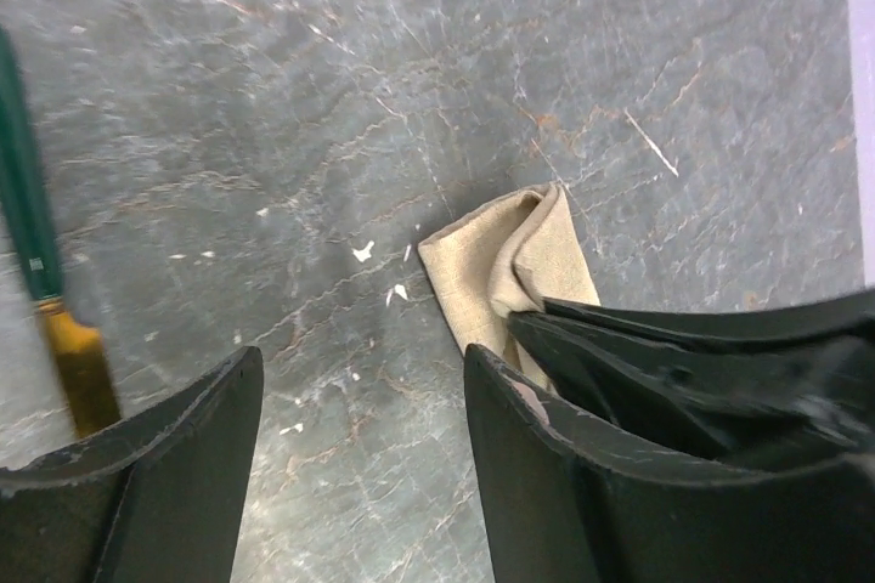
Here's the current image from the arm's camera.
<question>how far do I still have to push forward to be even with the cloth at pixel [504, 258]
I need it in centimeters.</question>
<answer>about 6.3 centimetres</answer>
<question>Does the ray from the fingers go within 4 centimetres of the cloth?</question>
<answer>no</answer>
